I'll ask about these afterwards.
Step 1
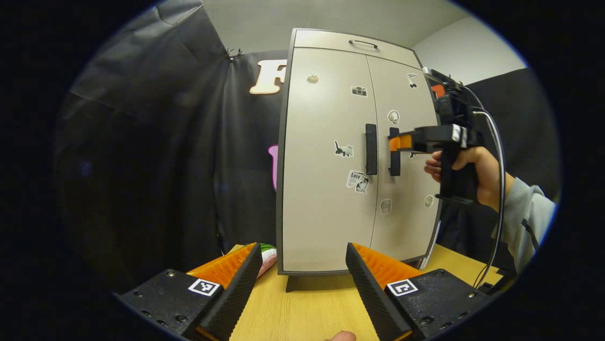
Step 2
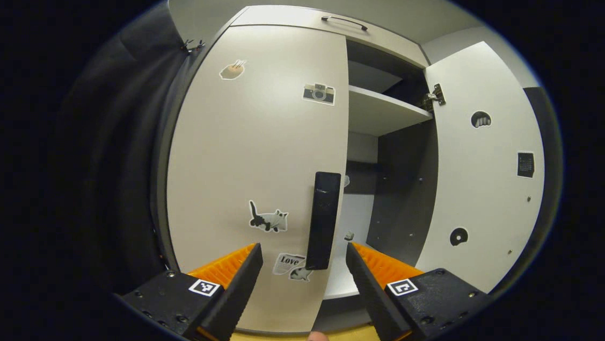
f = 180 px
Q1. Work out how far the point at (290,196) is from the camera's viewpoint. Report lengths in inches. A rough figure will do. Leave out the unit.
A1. 8

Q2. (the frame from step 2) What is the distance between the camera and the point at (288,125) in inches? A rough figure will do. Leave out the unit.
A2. 8

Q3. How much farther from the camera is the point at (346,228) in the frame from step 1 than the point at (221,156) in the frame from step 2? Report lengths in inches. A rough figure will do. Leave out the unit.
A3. 9

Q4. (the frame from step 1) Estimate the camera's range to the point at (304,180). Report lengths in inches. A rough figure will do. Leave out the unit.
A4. 17

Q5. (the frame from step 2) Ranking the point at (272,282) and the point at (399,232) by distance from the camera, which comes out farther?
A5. point at (399,232)

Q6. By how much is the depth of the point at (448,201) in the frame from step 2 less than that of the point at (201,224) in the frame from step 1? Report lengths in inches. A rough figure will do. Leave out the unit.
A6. 20

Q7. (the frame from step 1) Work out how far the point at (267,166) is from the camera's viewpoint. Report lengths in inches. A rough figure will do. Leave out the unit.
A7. 35

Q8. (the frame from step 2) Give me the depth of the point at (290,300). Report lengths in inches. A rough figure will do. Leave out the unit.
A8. 9

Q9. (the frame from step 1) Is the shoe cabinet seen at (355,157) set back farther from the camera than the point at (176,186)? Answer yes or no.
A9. no

